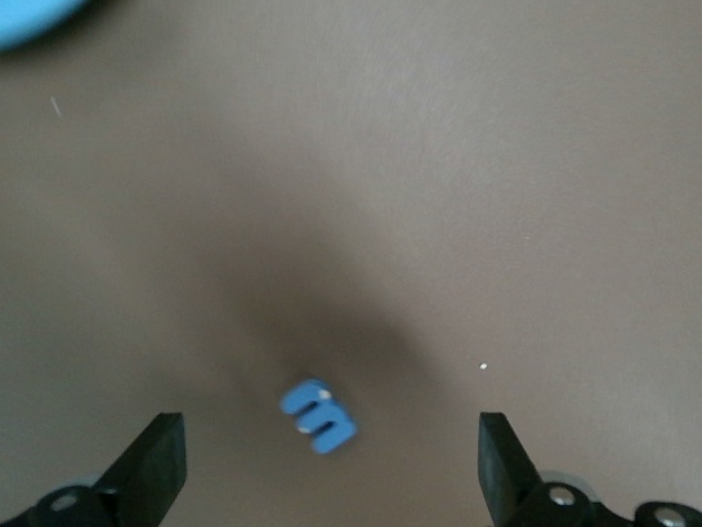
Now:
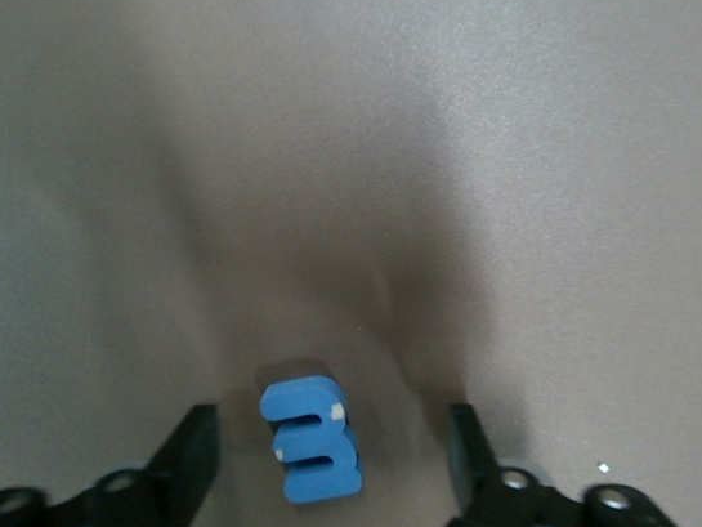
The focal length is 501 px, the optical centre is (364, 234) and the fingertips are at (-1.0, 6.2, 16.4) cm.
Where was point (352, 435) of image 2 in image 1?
[338, 403]
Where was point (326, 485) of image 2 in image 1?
[337, 436]
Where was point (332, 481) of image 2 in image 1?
[339, 432]
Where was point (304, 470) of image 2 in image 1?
[322, 433]
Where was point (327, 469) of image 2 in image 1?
[334, 428]
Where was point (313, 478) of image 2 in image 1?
[328, 436]
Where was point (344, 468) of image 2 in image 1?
[342, 423]
